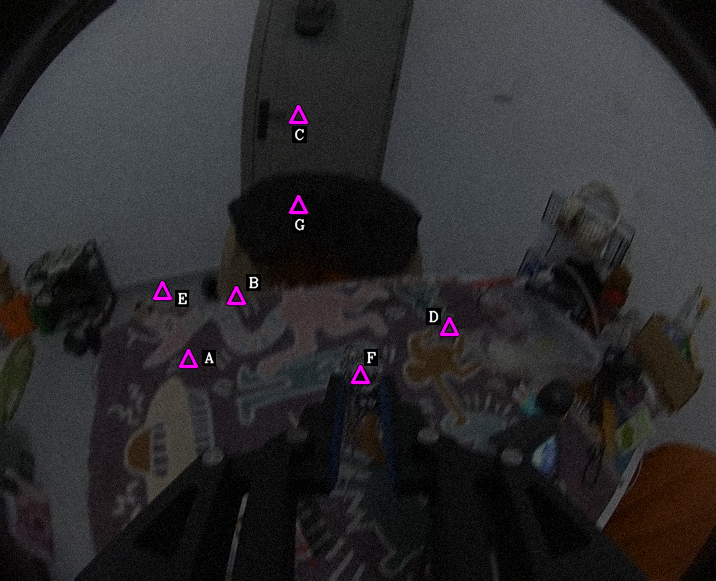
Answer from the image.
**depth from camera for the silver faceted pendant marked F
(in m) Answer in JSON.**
{"answer_m": 0.117}

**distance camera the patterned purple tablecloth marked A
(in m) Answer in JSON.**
{"answer_m": 0.366}

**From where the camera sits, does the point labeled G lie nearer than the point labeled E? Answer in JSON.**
{"answer": true}

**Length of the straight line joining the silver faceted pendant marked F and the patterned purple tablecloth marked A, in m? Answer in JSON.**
{"answer_m": 0.369}

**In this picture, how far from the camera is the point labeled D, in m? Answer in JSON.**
{"answer_m": 0.514}

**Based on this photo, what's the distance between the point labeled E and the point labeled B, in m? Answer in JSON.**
{"answer_m": 1.362}

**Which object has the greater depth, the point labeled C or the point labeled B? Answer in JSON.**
{"answer": "point labeled C"}

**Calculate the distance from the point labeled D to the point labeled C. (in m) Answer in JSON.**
{"answer_m": 1.390}

